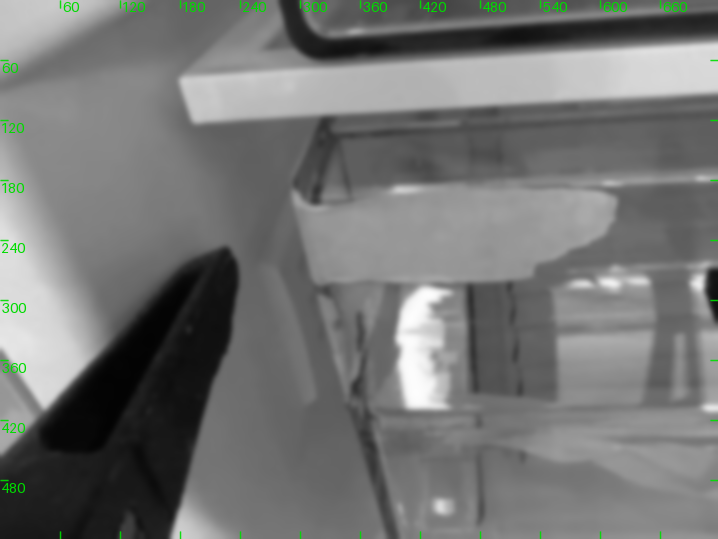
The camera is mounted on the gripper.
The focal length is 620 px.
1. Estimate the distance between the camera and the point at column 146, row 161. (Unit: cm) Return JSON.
{"result_cm": 12.2}
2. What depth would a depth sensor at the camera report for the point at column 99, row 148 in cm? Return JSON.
{"result_cm": 11.7}
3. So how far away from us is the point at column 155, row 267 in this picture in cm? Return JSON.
{"result_cm": 12.2}
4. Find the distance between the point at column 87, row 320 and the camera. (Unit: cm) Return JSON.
{"result_cm": 11.0}
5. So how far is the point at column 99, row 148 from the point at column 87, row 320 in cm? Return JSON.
{"result_cm": 3.1}
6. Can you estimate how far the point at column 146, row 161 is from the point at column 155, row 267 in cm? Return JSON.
{"result_cm": 2.0}
